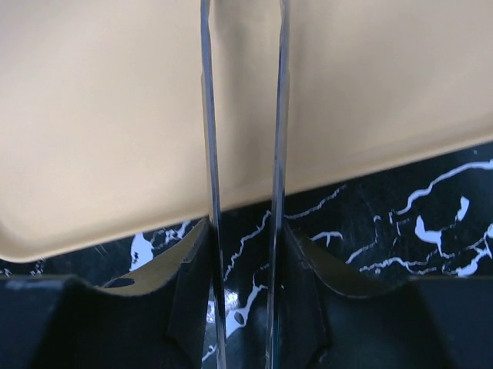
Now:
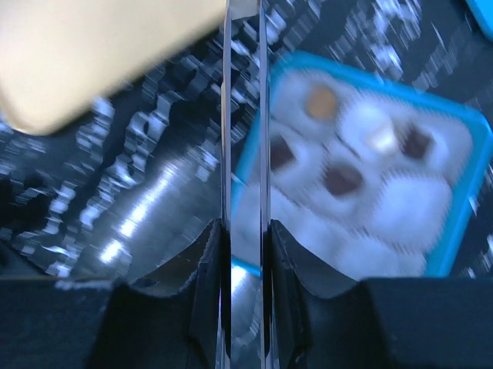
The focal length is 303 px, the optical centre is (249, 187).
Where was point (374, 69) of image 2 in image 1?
out of view
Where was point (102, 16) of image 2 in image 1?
[189, 106]
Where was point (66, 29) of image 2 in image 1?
[121, 112]
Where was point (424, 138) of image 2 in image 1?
out of view
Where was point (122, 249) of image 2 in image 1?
out of view
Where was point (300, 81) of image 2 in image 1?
out of view
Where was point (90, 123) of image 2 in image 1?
hidden
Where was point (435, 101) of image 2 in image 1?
out of view
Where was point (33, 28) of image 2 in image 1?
[68, 95]
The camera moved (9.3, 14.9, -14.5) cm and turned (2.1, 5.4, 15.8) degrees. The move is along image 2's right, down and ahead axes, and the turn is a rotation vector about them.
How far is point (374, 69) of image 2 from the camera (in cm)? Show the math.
Match in image 1: out of view, so can't triangulate
Depth by eye ≈ 29.8 cm
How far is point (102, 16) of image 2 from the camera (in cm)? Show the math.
Match in image 1: (189, 106)
Lens distortion: small
Without the rotation = (189, 106) rotated by (-2.1, -5.4, -15.8) degrees = (141, 139)
Shift in y = 139 - 16 = 123 px
Pixels from centre = 139 - 187 = -48 px
Depth = (focal length * move down - pixels from centre * move ahead) / shift = (303 * 14.9 - (-48) * (-14.5)) / 123 = (4514.7 - 696) / 123 = 3818.7 / 123 = 31.0 cm
